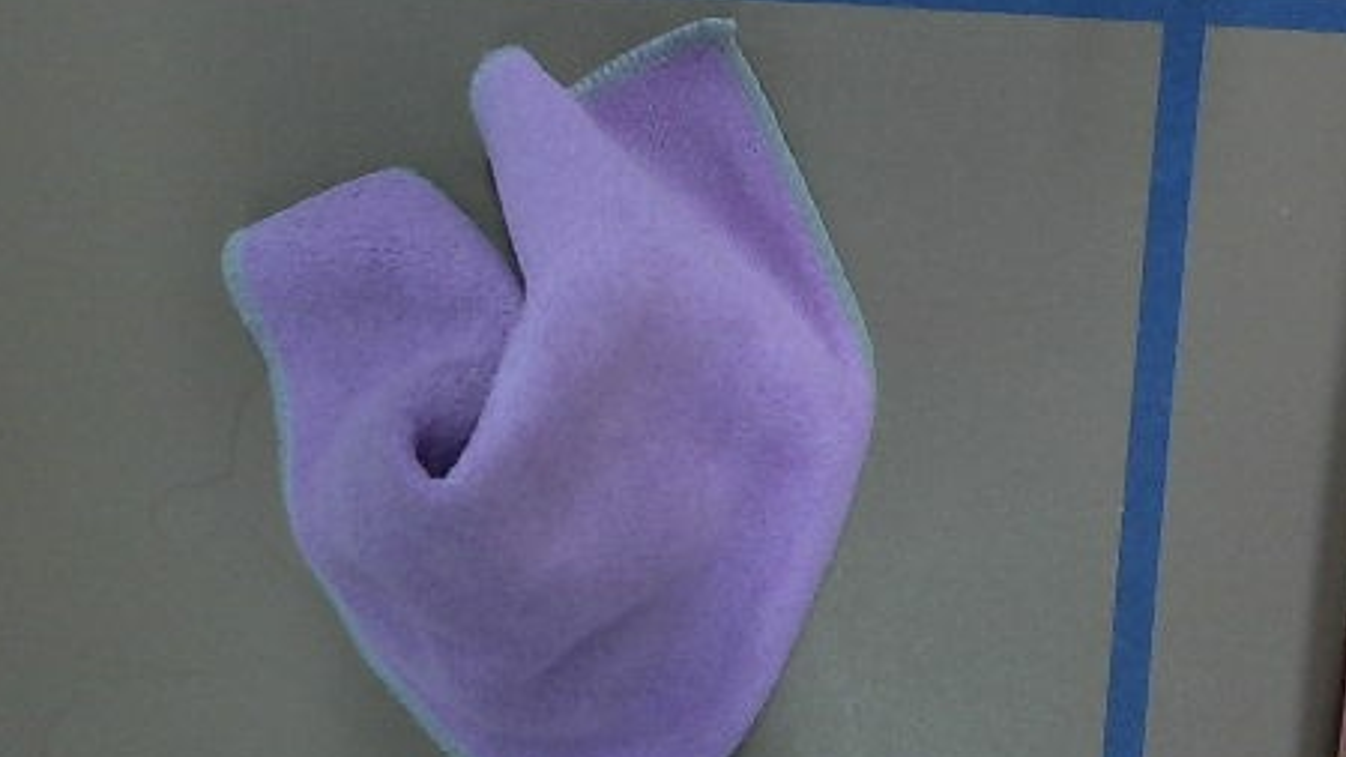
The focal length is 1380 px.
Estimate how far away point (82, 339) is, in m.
0.350
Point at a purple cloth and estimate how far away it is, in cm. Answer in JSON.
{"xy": [566, 483], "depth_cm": 28.0}
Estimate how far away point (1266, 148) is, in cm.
33.7
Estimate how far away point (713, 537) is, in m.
0.324
